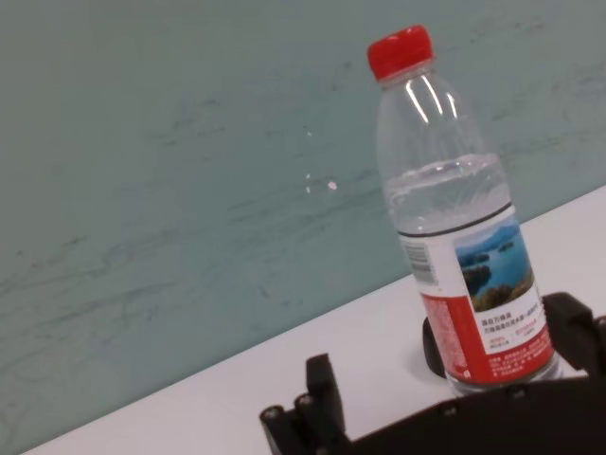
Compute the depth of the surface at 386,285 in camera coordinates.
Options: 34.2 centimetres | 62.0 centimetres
62.0 centimetres
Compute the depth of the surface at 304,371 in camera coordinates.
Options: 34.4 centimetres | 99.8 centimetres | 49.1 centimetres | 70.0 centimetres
49.1 centimetres
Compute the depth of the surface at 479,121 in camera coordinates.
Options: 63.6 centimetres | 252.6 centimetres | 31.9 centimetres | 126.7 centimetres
63.6 centimetres
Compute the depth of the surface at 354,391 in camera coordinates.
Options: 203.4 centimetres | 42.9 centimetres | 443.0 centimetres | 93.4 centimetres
42.9 centimetres
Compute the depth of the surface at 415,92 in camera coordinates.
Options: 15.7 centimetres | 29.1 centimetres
29.1 centimetres
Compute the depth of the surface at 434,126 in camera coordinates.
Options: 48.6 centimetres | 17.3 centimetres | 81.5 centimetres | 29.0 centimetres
29.0 centimetres
